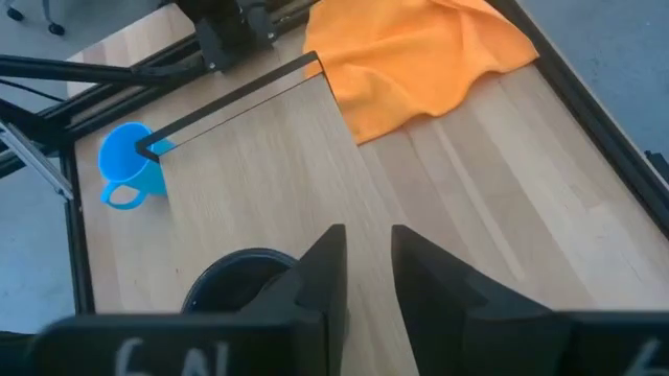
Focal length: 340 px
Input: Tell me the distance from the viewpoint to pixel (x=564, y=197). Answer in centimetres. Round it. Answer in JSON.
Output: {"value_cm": 40}
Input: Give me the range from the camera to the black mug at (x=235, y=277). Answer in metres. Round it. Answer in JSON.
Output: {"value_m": 0.23}
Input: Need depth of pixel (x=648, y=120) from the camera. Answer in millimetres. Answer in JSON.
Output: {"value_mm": 1279}
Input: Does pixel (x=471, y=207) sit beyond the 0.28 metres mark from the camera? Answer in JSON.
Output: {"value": true}
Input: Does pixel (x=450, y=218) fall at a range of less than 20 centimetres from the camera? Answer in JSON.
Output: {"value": false}
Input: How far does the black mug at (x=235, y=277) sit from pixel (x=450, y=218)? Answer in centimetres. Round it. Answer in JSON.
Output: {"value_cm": 28}
